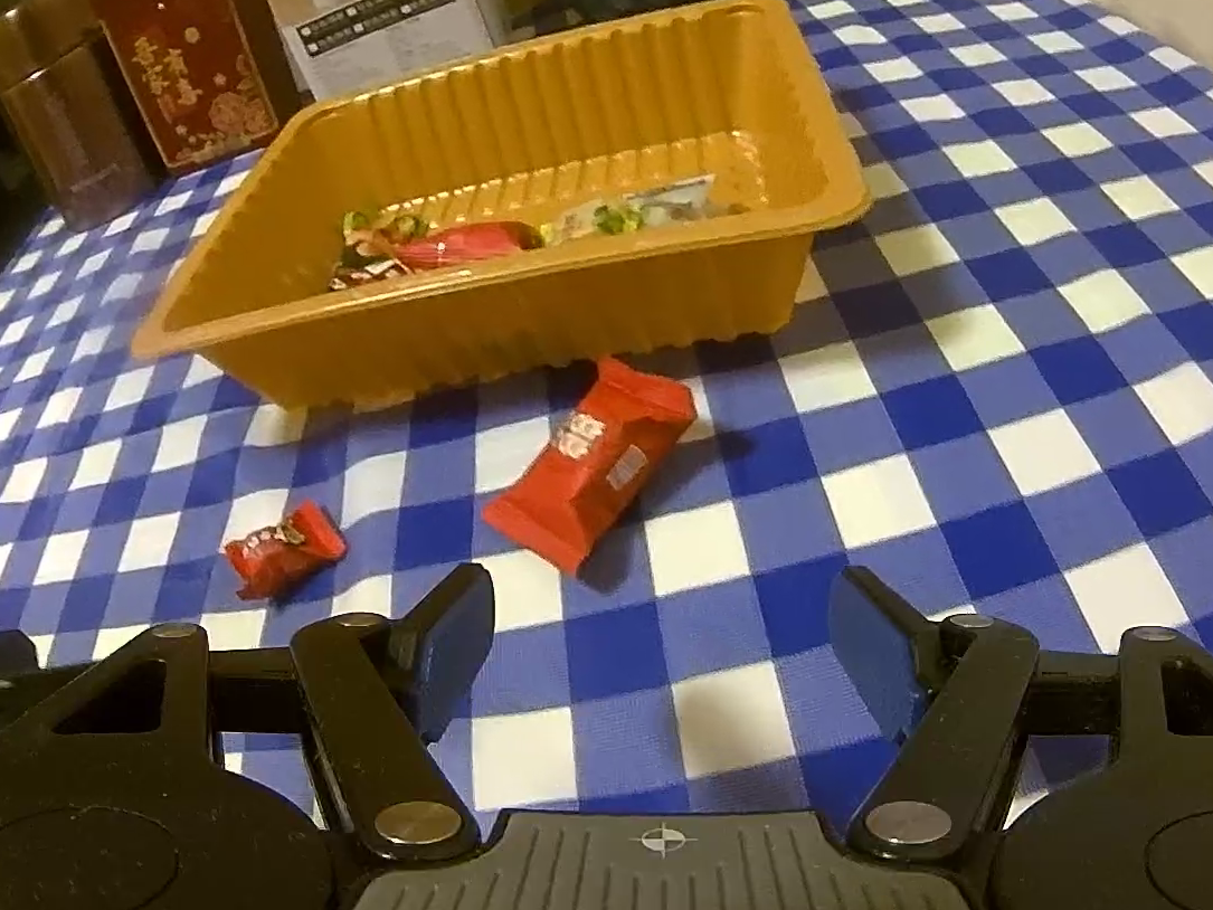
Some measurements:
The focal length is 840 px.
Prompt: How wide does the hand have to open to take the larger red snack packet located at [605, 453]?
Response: 3.0 cm.

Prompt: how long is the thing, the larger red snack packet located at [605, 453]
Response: 6.6 cm.

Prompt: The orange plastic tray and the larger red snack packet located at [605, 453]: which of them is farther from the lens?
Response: The orange plastic tray.

